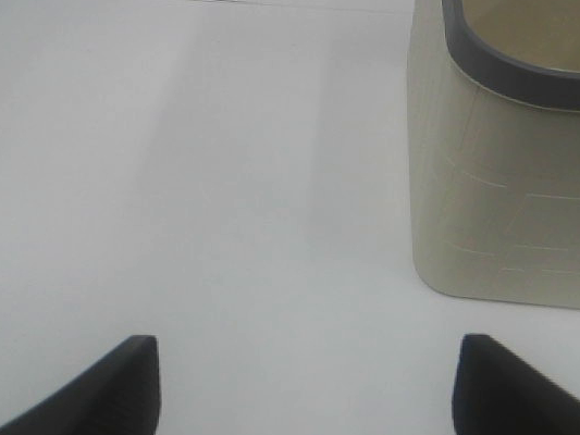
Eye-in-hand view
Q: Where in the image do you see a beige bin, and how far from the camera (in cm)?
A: (x=535, y=198), 30.7 centimeters
